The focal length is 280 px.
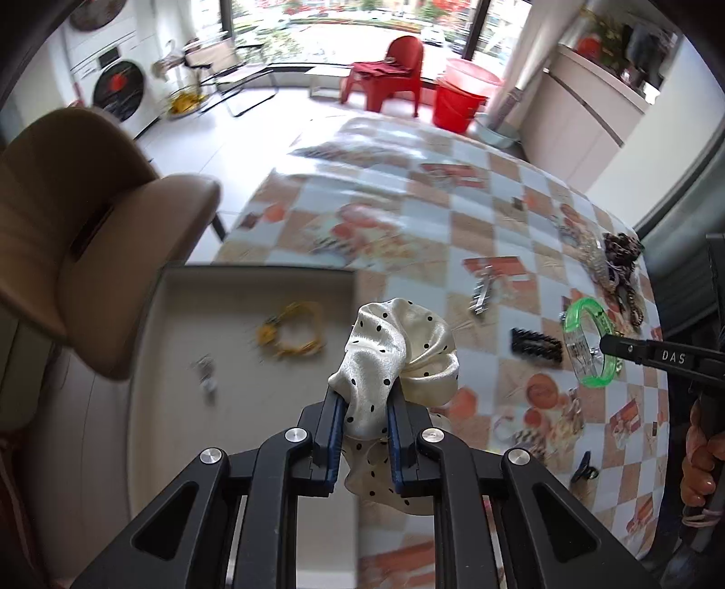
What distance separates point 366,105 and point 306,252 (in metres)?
1.50

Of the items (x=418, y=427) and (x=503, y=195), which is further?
(x=503, y=195)

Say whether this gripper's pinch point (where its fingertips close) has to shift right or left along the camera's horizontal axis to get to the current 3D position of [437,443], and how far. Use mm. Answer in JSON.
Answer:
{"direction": "right", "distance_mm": 21}

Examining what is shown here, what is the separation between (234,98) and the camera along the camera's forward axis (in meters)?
1.47

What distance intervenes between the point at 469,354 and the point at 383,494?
204 mm

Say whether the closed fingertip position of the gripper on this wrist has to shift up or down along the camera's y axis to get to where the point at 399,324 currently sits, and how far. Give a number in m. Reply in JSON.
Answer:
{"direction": "up", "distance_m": 0.027}

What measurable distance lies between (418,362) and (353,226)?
9.19 inches

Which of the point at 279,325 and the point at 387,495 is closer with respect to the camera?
the point at 387,495

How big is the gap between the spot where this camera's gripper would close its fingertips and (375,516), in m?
0.16

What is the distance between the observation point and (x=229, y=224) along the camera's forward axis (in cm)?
100.1

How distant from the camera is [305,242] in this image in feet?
1.01

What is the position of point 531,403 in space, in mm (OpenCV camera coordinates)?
(181, 102, 255)

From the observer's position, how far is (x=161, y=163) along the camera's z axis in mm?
1149

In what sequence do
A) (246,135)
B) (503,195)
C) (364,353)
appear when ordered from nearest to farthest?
(364,353)
(503,195)
(246,135)

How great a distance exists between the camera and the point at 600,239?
1.252ft

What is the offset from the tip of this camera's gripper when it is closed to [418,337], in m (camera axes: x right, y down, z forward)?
(0.027, -0.021, 0.010)

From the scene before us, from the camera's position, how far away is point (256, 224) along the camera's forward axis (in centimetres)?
31.1

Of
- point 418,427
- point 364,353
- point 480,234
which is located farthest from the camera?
point 480,234

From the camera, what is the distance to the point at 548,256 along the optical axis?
0.35 m

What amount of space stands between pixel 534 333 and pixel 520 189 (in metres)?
0.27

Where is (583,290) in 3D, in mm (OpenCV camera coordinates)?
(330, -29, 330)

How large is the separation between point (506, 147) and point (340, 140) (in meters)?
1.61

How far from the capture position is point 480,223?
35.1cm

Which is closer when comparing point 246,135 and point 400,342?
point 400,342

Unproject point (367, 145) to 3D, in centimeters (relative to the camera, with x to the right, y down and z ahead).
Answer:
(0.2, -26.1, 39.1)

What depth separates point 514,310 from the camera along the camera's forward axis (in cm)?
30.1

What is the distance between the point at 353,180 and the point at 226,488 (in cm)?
37.6
